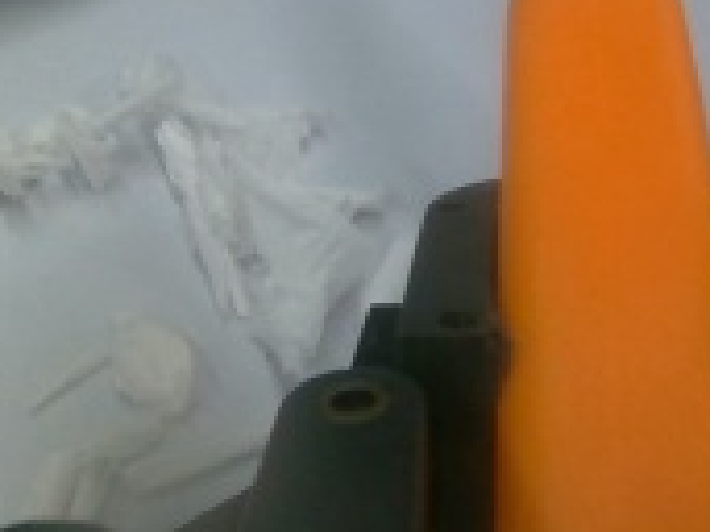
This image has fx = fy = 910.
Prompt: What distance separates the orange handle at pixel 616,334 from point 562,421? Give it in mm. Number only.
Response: 8

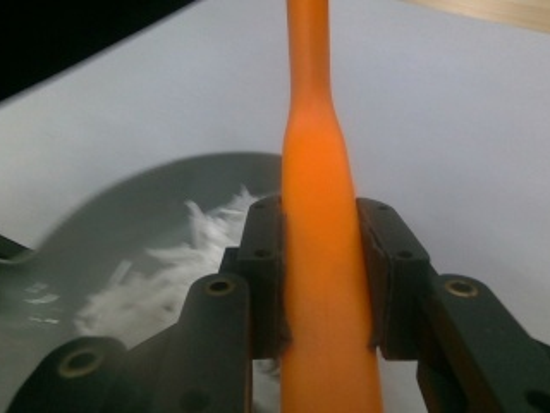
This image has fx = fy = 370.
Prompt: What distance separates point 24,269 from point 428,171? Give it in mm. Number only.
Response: 218

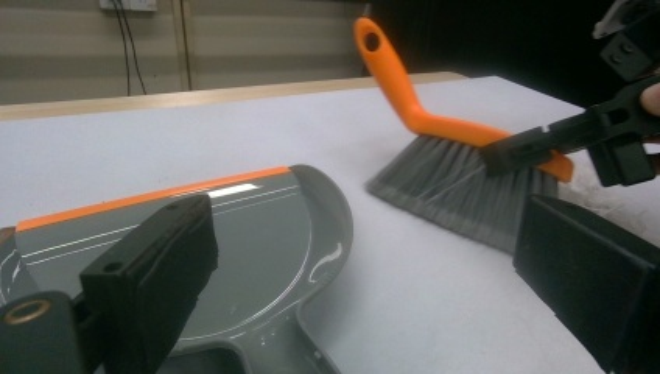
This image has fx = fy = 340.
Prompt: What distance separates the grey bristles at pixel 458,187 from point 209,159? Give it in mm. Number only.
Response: 206

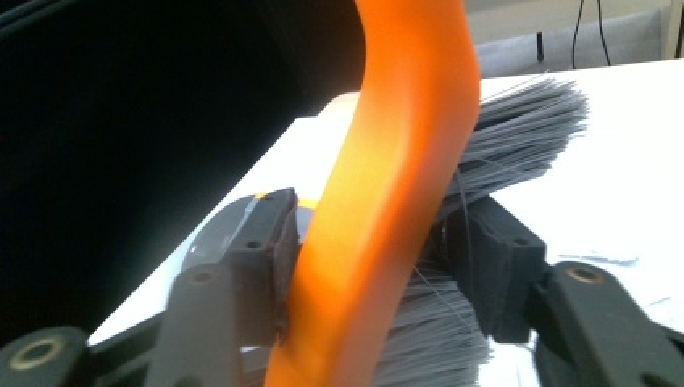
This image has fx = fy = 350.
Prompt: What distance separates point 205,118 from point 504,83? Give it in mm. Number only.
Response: 915

